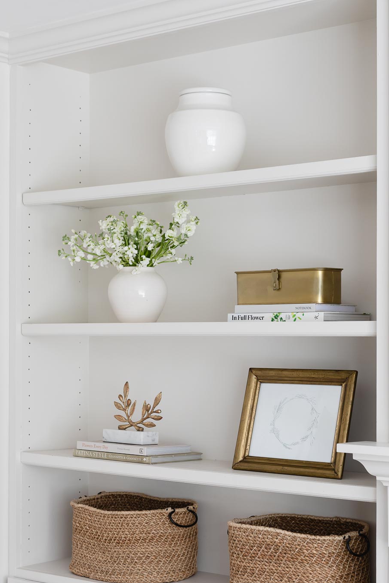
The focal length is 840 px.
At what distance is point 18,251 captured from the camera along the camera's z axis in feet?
8.13

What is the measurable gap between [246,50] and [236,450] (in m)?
1.11

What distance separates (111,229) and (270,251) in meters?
0.45

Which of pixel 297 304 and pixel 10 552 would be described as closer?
pixel 297 304

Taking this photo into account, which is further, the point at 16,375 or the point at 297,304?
the point at 16,375

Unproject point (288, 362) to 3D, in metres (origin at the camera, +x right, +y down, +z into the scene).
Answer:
(0.26, 0.19, 2.27)

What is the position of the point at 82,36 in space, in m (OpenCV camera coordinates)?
(-0.31, -0.70, 2.31)

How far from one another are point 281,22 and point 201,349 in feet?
3.05

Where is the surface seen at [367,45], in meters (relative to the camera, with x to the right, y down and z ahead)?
(0.44, -0.63, 2.17)

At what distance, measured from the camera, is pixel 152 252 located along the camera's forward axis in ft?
7.59

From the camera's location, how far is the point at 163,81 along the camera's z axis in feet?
8.34

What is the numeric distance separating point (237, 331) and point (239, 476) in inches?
13.9

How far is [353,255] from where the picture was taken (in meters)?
2.19

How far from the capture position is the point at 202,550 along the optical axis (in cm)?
240

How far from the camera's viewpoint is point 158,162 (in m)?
2.56

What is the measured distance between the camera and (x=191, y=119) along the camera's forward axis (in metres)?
2.17

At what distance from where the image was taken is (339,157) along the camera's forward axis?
7.28 feet

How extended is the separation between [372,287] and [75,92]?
3.81 feet

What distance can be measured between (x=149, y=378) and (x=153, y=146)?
2.33ft

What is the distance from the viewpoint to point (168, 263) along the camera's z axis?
99.8 inches
